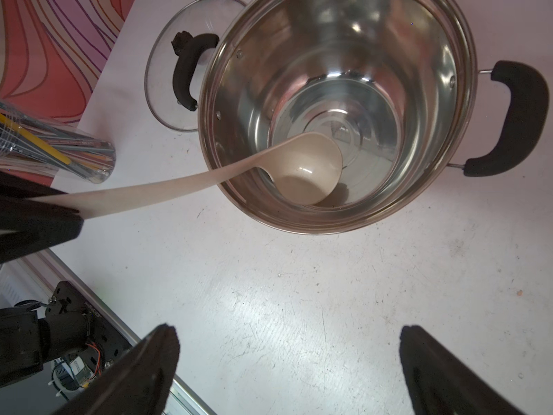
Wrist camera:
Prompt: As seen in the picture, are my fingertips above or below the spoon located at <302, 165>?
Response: The fingertips appear below the spoon located at <302, 165> in the picture.

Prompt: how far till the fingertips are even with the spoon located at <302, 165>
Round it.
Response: The axial distance from the jaws to the spoon located at <302, 165> is 20 cm.

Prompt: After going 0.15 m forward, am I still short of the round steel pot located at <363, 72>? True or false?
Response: true

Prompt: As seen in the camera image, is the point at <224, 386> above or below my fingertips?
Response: The point at <224, 386> appears below the fingertips in the camera image.

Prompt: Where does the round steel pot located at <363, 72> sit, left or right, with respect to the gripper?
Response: In the photo, the round steel pot located at <363, 72> is found to the right of the gripper.

